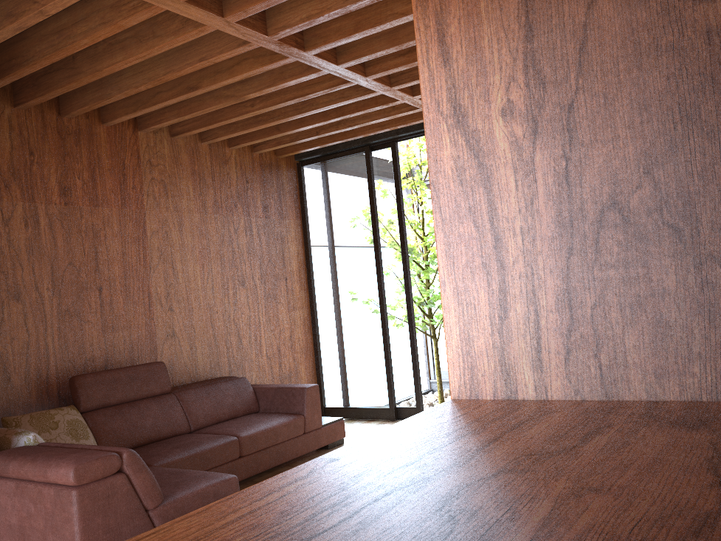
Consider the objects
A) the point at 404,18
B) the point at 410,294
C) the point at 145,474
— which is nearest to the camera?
the point at 145,474

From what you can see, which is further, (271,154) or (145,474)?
(271,154)

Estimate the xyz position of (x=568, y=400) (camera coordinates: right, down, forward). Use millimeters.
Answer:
(239, 149, 746)

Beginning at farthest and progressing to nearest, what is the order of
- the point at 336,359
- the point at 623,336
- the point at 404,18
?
the point at 336,359, the point at 404,18, the point at 623,336

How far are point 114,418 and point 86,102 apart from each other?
1.83 meters

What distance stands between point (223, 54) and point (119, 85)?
0.80 meters

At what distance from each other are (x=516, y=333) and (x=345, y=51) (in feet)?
9.85

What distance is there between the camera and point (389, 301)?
17.7 ft

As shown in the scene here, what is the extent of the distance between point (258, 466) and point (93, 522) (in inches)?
64.6

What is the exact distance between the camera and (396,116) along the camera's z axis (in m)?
4.65

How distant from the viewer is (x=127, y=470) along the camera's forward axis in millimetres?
2515

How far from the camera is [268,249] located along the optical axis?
5405 millimetres

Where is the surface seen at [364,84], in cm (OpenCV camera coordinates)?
(2, -110, 389)

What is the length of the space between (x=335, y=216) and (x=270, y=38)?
264 cm

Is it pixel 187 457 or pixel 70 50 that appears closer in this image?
pixel 70 50

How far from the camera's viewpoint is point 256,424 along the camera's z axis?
4.09 meters

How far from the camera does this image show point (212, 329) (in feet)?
15.8

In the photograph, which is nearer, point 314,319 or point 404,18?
point 404,18

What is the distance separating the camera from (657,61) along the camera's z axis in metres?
0.69

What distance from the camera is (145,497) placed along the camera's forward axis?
2.56 m

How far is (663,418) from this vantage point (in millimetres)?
613

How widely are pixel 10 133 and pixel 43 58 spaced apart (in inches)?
32.3

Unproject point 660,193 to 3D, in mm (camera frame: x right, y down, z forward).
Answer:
(320, -82, 690)
